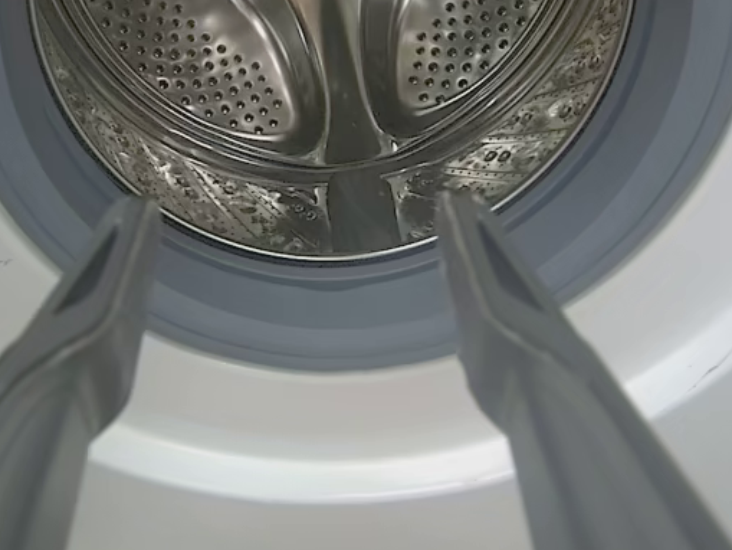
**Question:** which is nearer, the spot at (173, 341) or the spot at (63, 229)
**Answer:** spot at (63, 229)

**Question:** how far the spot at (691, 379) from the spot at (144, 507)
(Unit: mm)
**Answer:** 305

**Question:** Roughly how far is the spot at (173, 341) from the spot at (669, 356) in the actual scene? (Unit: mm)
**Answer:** 260

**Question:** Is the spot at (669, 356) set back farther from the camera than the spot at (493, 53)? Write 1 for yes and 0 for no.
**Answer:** 0

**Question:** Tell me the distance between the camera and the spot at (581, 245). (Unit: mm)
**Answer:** 351

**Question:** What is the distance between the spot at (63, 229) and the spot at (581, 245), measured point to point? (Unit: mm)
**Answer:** 246

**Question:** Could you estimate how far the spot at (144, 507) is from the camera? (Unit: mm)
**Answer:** 420

